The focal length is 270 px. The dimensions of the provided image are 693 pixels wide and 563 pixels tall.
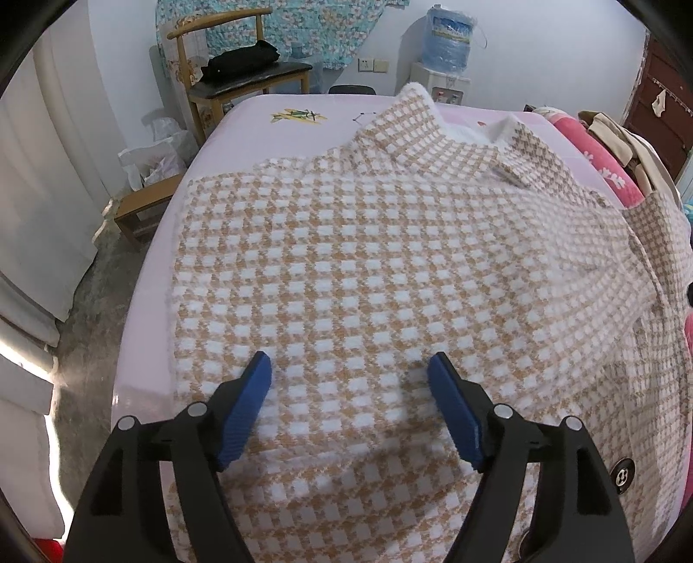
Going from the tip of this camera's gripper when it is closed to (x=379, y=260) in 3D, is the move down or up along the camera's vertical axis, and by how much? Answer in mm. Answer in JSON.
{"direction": "up", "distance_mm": 52}

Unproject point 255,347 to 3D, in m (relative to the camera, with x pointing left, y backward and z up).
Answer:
(0.043, -0.121, -0.027)

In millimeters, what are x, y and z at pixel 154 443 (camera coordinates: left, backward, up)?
(58, -55, -46)

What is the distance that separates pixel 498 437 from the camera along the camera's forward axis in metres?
0.06

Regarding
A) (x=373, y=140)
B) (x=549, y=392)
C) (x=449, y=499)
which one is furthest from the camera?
(x=373, y=140)

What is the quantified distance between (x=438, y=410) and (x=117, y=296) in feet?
3.28

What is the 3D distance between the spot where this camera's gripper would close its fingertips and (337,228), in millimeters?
75

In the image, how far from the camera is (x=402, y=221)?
15.8cm

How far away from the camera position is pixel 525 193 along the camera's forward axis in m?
0.18

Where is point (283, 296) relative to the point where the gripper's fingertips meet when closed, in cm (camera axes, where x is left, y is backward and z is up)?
(3.1, -0.3, 3.3)

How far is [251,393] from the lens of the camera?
9.0cm

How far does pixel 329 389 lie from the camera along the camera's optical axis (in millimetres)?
115

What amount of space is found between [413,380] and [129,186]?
1.36m

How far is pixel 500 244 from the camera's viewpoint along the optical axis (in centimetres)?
15.4

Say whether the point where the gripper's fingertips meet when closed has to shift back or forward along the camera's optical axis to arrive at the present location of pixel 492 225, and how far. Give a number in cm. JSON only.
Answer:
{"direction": "forward", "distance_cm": 3.2}

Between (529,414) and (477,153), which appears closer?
(529,414)

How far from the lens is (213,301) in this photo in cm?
12.8

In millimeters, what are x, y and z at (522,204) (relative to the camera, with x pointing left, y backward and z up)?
(-142, -172, 70)

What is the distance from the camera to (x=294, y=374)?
0.12 m

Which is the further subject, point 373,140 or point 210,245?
point 373,140

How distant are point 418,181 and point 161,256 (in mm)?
198

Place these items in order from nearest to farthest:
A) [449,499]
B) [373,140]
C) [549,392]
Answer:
[449,499] → [549,392] → [373,140]

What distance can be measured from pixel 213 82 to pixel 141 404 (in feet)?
3.40

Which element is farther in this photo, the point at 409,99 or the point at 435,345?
the point at 409,99

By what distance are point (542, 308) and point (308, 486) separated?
161 mm

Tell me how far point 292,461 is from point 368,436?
36 mm

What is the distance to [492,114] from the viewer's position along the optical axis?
1.087 ft
